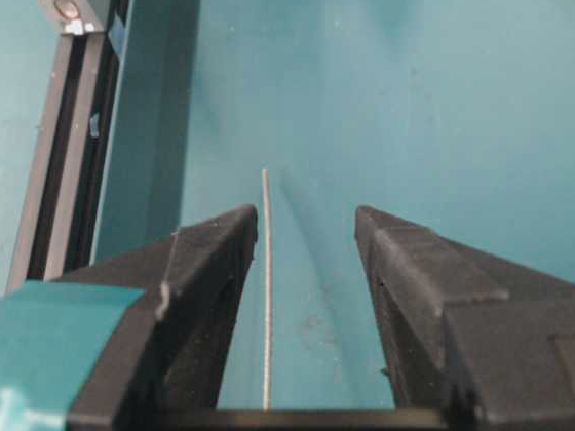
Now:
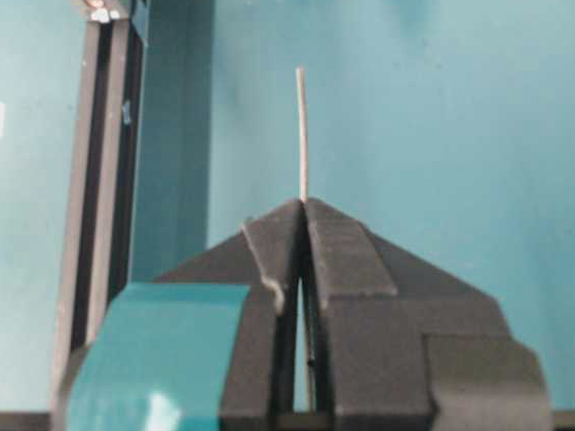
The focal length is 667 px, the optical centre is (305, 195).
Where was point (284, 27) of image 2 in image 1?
[267, 53]
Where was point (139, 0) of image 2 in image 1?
[117, 17]
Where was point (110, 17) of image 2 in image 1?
[84, 30]
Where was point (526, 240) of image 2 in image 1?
hidden
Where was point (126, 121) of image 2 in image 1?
[94, 134]
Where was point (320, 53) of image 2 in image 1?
[303, 81]
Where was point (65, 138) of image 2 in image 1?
[29, 156]
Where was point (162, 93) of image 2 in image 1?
[136, 115]
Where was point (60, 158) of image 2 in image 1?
[21, 177]
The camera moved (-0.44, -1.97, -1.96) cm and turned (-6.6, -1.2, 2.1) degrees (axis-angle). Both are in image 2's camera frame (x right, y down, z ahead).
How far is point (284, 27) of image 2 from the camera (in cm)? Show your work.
Match in image 1: (267, 53)
Lens distortion: small
With the camera's turn undone = (267, 53) rotated by (6.6, 1.2, -2.1) degrees = (273, -28)
Disparity in y = -28 - 27 = -55 px
Pixels from centre = -28 - 195 = -223 px
Depth = (focal length * move down - pixels from centre * move ahead) / disparity = (667 * (-1.97) - (-223) * (-1.96)) / (-55) = (-1313.99 - 437.08) / (-55) = -1751.07 / (-55) = 31.8 cm
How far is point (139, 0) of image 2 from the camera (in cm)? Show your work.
Match in image 1: (117, 17)
Lens distortion: small
With the camera's turn undone = (117, 17) rotated by (6.6, 1.2, -2.1) degrees = (117, -60)
Disparity in y = -60 - 0 = -60 px
Pixels from centre = -60 - 195 = -255 px
Depth = (focal length * move down - pixels from centre * move ahead) / disparity = (667 * (-1.97) - (-255) * (-1.96)) / (-60) = (-1313.99 - 499.8) / (-60) = -1813.79 / (-60) = 30.2 cm
